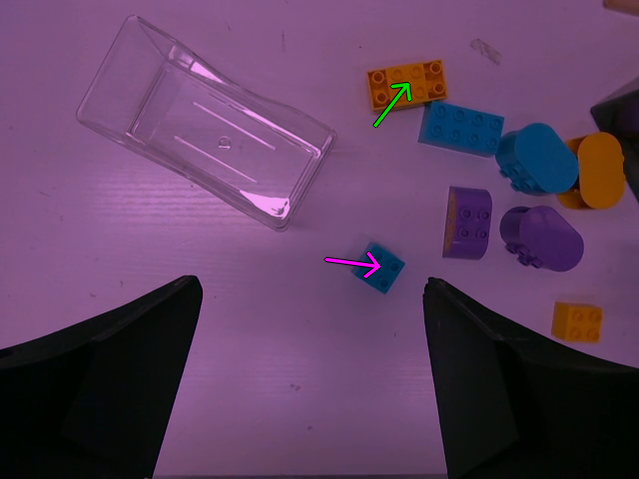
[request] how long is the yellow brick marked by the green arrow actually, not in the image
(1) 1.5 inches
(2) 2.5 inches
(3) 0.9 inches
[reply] (2)
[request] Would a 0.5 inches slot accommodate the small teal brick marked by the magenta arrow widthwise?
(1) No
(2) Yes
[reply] (1)
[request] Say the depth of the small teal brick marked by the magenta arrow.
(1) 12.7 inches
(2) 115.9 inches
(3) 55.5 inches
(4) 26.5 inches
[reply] (1)
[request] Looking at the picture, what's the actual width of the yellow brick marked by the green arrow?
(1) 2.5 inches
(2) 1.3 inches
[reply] (2)
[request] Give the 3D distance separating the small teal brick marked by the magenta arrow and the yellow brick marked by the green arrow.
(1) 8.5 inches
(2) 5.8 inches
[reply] (2)
